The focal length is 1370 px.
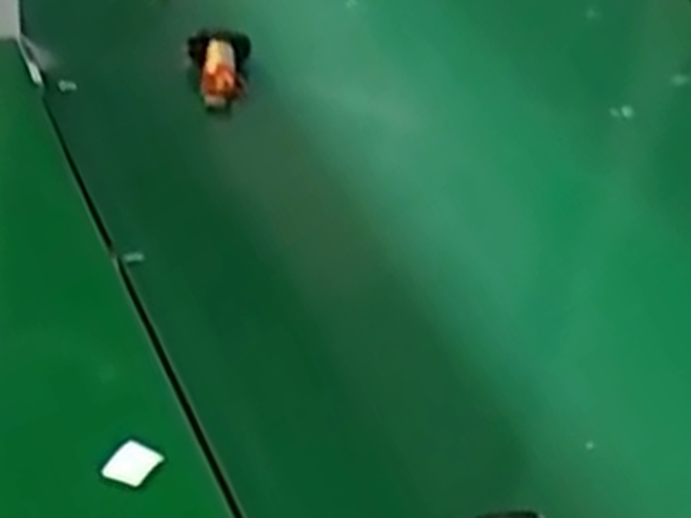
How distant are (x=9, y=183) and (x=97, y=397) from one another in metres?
0.172

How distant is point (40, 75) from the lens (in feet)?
2.261

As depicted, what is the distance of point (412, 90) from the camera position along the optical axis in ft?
2.461

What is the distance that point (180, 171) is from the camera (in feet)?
2.234

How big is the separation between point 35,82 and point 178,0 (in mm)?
141

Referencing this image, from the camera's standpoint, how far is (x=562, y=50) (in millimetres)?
780

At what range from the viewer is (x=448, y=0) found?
82.5 centimetres

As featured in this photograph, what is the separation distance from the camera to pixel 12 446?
0.480 m

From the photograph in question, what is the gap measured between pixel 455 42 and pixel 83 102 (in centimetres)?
22.2

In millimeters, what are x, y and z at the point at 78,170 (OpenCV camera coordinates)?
(-130, -44, 663)

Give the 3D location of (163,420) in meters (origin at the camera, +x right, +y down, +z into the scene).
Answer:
(-0.068, 0.060, 0.505)

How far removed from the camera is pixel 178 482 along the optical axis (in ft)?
1.619

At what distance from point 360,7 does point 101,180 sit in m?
0.232

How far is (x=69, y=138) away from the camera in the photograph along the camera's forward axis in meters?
0.675

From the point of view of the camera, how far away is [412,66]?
769mm

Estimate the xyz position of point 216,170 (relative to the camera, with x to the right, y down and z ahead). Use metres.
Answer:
(-0.065, -0.045, 0.687)
